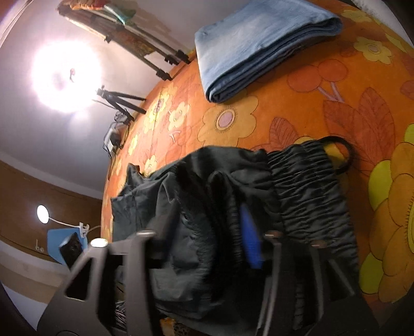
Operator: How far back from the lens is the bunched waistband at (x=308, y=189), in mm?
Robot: 90 mm
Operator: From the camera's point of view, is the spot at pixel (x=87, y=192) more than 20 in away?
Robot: yep
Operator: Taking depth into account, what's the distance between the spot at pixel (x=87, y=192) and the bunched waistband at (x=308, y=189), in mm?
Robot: 2164 mm
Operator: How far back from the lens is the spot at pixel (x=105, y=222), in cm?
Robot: 55.1 cm
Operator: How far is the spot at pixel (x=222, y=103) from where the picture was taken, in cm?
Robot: 23.6 cm
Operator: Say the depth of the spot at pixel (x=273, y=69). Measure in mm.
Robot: 186 mm
